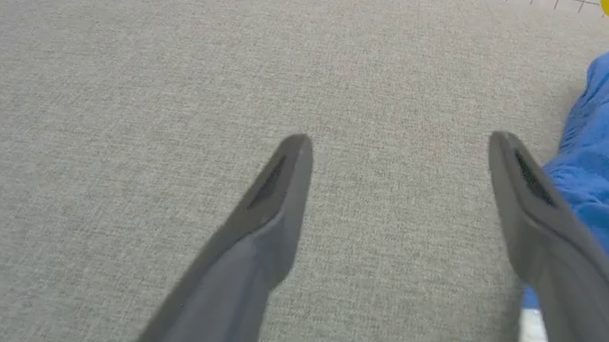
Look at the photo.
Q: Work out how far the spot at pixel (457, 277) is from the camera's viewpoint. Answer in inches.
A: The camera is 6.8 in from the spot at pixel (457, 277).
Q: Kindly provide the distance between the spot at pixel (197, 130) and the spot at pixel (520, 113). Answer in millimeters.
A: I get 170 mm.
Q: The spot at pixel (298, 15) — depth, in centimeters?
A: About 30.8 cm.
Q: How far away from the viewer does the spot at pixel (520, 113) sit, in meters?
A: 0.234 m from the camera.
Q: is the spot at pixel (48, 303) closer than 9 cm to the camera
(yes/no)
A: no
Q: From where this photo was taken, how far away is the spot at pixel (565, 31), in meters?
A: The depth is 0.316 m.
